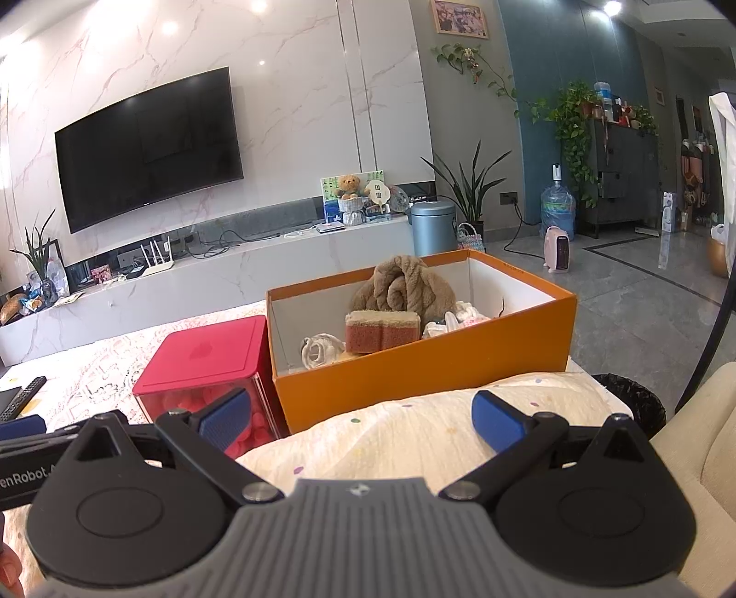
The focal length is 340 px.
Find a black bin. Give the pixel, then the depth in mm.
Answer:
[635,400], 509 mm

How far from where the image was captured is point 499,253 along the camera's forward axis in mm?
2089

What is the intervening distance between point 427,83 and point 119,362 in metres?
2.210

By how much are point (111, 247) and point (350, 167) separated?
5.191 feet

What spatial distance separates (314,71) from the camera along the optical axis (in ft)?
5.411

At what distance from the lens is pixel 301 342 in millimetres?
447

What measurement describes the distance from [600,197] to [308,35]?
7.617 feet

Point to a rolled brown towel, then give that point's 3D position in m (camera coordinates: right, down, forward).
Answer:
(405,285), at (0.052, -0.031, 0.417)

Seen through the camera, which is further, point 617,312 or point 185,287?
point 185,287

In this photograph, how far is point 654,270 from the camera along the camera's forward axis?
1.538 m

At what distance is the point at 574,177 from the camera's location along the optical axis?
215.3 centimetres

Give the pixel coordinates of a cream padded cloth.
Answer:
(414, 433)

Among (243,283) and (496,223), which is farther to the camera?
(496,223)

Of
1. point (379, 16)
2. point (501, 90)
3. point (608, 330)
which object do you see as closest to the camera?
point (608, 330)

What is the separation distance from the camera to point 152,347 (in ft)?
1.836

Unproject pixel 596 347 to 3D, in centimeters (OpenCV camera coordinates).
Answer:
(84.9, 12.8, 104.0)

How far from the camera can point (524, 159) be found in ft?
7.018

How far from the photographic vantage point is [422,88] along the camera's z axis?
182.3 cm

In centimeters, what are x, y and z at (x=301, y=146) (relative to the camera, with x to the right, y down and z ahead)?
(-35.2, -95.7, 181.3)

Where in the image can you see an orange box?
(414,377)

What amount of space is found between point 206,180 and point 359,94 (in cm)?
101.4
